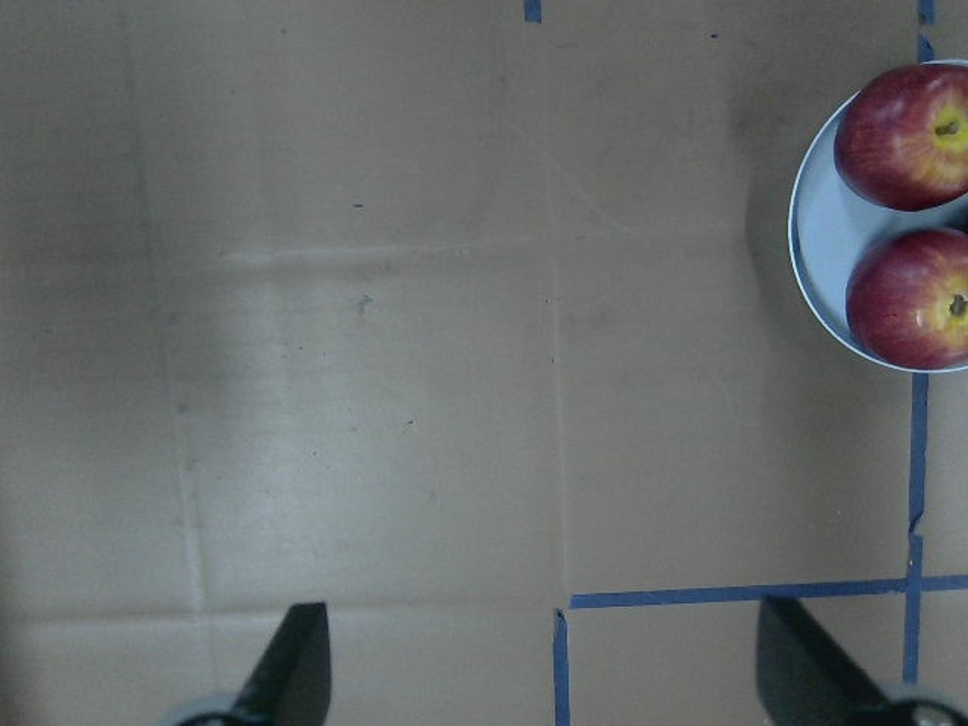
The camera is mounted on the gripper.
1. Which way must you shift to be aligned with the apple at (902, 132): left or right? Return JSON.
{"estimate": "right"}
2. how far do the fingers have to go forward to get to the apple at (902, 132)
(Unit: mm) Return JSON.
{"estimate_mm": 222}
